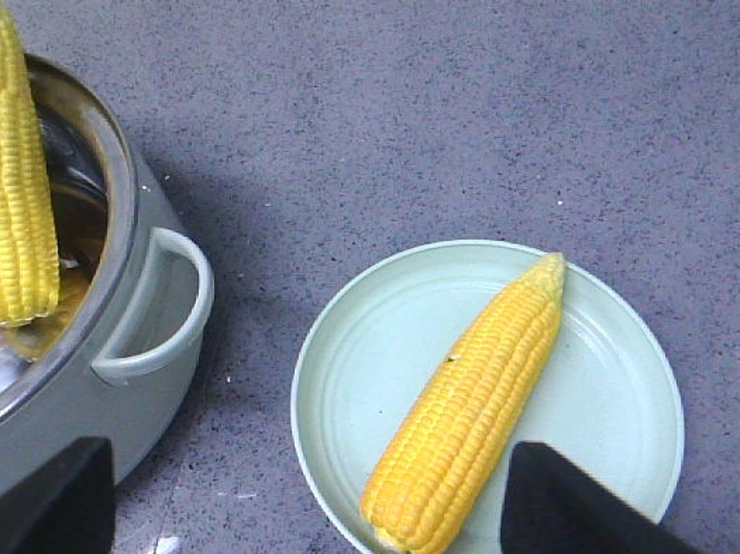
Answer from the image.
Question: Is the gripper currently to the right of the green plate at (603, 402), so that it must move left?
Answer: No.

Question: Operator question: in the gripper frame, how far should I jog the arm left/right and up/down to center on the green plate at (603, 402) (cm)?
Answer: 15.3 right, 10.5 down

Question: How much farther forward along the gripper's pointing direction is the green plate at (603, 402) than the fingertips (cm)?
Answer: 22.7

